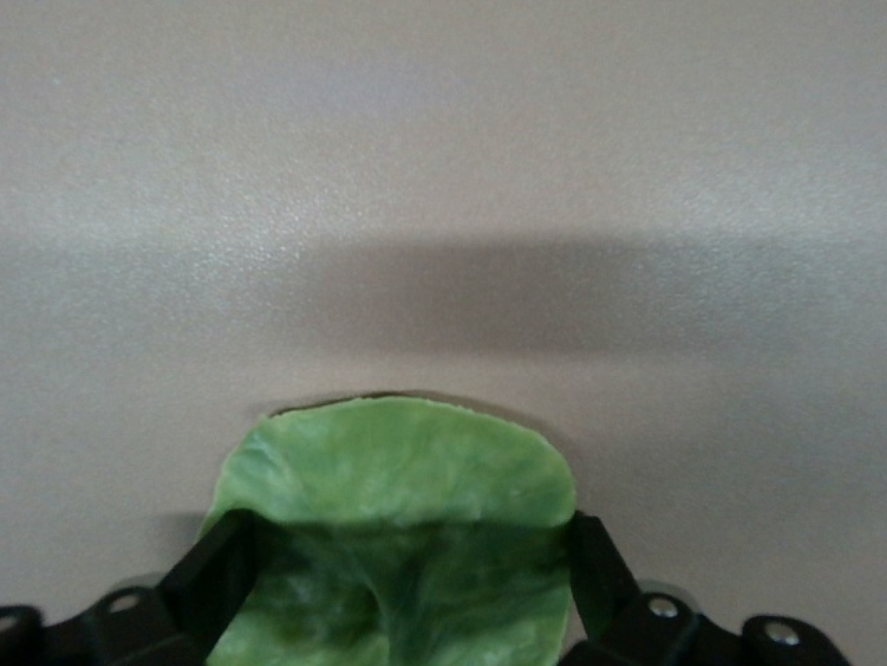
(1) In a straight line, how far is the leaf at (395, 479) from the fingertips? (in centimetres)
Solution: ~3.6 centimetres
